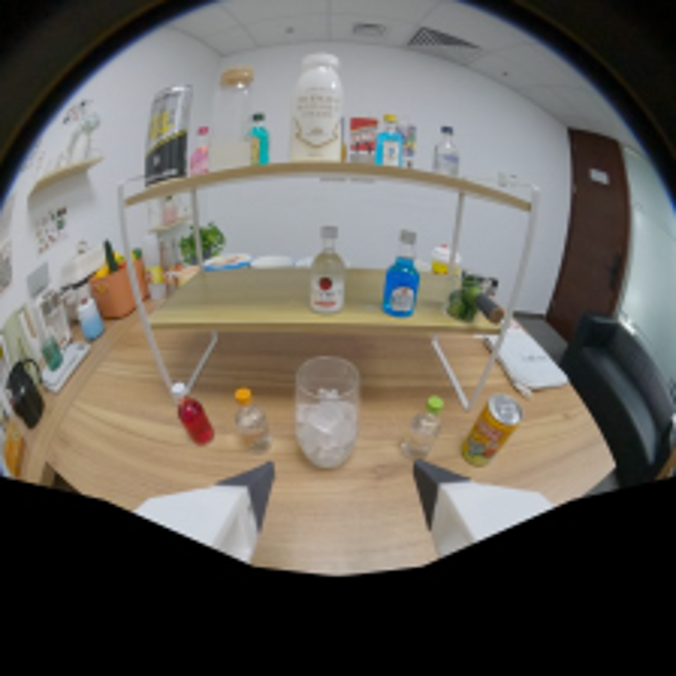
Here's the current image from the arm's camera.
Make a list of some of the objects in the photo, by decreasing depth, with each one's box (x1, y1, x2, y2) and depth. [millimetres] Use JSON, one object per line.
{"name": "yellow beverage can", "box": [151, 266, 166, 284], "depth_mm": 661}
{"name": "two-tier wooden shelf", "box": [118, 163, 540, 407], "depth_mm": 335}
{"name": "glass with ice", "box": [296, 356, 359, 468], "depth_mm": 304}
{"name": "clear liquor bottle", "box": [235, 389, 272, 453], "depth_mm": 285}
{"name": "small red bottle", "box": [172, 383, 214, 444], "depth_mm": 285}
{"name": "clear liquor bottle", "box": [432, 127, 459, 178], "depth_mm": 283}
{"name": "blue liquor bottle", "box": [383, 229, 419, 317], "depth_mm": 279}
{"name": "clear liquor bottle", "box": [398, 395, 444, 459], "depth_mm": 278}
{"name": "blue liquor bottle", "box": [374, 115, 404, 166], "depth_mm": 276}
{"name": "clear liquor bottle", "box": [311, 226, 344, 314], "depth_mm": 275}
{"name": "clear bottle green cap", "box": [426, 395, 444, 413], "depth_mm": 273}
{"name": "yellow beverage can", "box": [462, 395, 522, 468], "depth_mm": 254}

